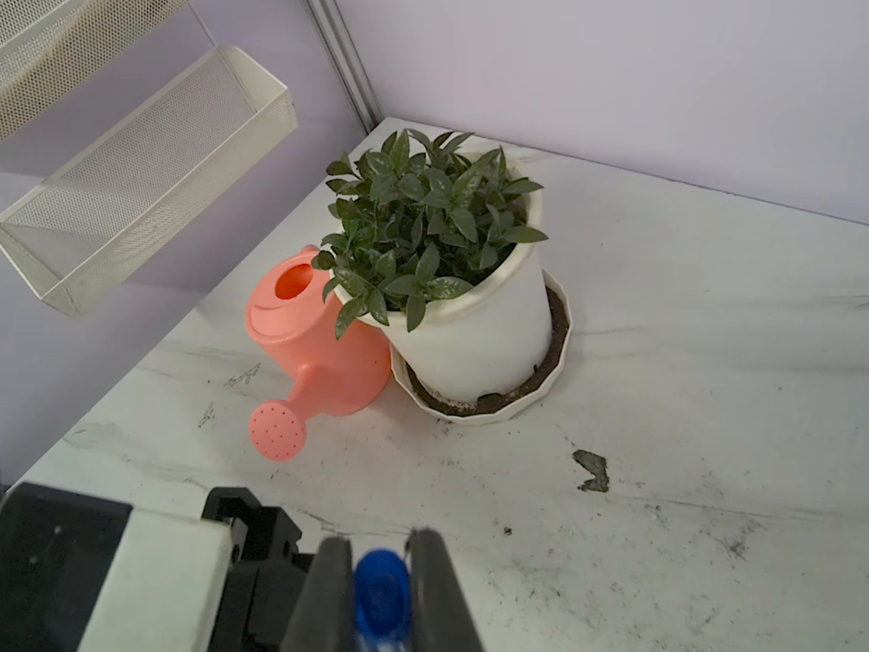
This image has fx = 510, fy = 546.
Quick one: is the plant pot at (478, 344) leftward of the tool tip? Reply YES or NO.
NO
What direction, left or right, puts the gripper in line with the pink watering can at (336, 370)?
left
How far the fingers are from the blue cap at (382, 575) in centimeters?
1.3cm
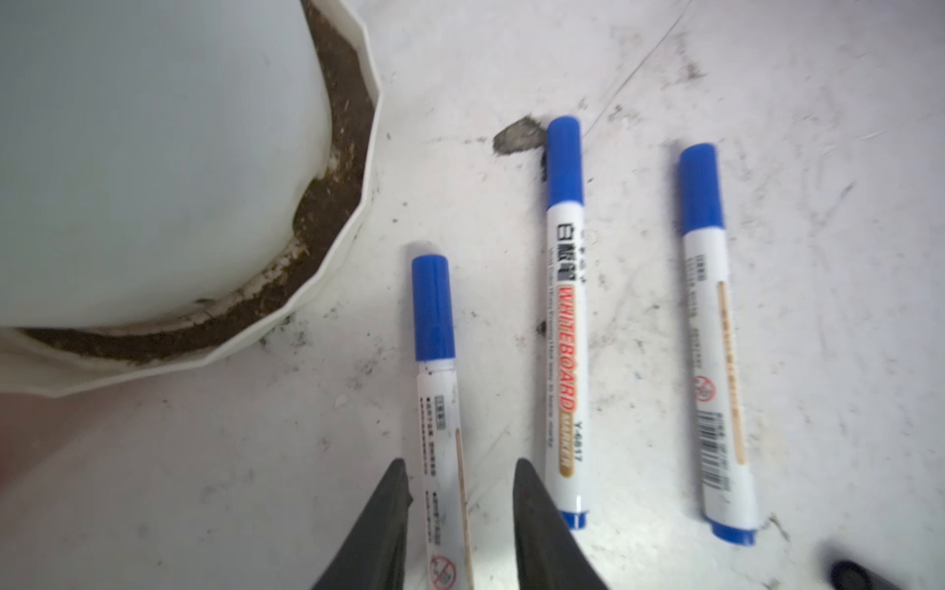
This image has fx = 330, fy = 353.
Quick one: is the glossy blue cap at (566, 179) leftward of the tool tip? Reply YES or NO.
NO
What direction, left or right, puts the gripper in line with the pen at (730, 505)?
right
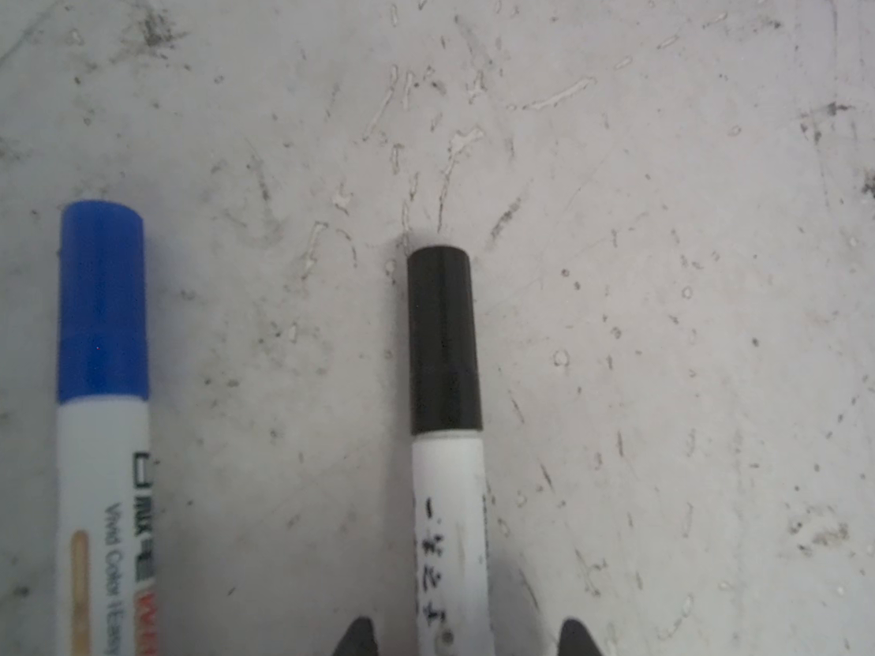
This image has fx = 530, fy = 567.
Quick one: is the blue pen cap at (103, 341) leftward of the tool tip? Reply YES or NO.
YES
